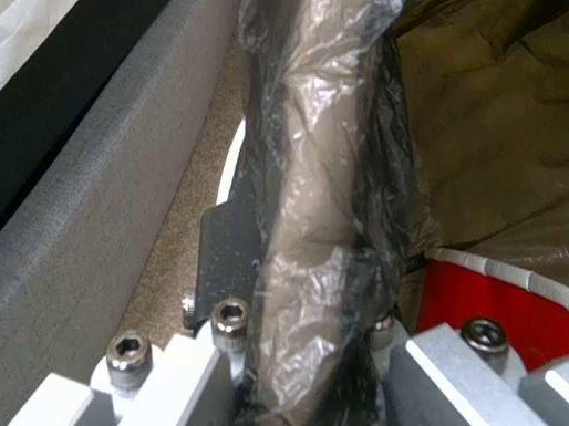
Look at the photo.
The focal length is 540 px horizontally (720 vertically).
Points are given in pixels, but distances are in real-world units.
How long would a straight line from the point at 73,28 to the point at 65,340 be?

~23.2 cm

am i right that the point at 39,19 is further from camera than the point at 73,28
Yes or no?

no

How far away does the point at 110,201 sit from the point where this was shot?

~56.5 cm

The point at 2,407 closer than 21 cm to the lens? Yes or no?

no

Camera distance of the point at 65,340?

~52.8 cm

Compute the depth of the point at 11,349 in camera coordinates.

~45.4 cm

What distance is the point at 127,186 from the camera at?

~60.4 cm

